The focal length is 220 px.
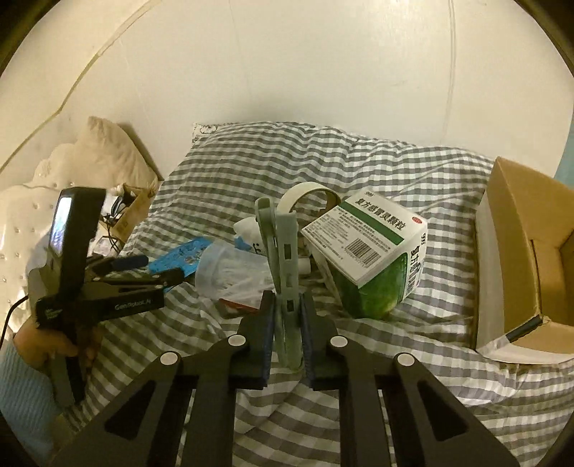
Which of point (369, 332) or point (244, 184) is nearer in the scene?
point (369, 332)

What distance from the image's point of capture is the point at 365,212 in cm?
17.3

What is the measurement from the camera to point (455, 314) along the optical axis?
176 mm

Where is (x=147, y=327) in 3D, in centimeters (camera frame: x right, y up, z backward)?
(-13.5, -8.2, -16.9)

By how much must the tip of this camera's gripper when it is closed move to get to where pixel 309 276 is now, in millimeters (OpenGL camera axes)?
(22, -4, -120)

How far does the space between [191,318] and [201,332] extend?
2.3 cm

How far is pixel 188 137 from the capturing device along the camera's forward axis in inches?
20.52

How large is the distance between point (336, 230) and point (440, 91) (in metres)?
0.331

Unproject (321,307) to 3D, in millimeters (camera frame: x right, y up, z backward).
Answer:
(34, -68, -220)

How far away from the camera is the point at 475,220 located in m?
0.204

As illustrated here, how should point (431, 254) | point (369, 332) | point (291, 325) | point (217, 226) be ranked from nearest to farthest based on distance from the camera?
point (291, 325)
point (369, 332)
point (431, 254)
point (217, 226)

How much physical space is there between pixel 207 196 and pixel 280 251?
28.0cm

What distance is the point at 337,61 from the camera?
0.279 m

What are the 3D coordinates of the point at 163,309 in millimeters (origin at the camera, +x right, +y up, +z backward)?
(-124, -68, -188)

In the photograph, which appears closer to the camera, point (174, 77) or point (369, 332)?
point (369, 332)

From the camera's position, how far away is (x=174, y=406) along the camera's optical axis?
46mm

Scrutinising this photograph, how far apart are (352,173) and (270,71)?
0.826ft

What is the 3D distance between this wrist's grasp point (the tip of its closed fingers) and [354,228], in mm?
76

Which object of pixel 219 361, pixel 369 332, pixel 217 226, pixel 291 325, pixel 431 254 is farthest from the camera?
pixel 217 226

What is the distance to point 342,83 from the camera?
1.012 ft

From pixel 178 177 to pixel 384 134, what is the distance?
38.9 centimetres

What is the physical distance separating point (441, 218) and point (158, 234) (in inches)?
16.36

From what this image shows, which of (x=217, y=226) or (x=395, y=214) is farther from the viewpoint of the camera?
(x=217, y=226)

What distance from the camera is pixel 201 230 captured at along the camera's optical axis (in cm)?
31.9

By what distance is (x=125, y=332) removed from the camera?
0.527 ft

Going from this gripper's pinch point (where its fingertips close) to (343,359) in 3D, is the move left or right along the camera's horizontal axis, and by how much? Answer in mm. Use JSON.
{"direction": "right", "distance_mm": 17}

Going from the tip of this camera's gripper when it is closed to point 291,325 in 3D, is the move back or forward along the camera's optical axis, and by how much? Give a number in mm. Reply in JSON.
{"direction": "back", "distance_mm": 20}
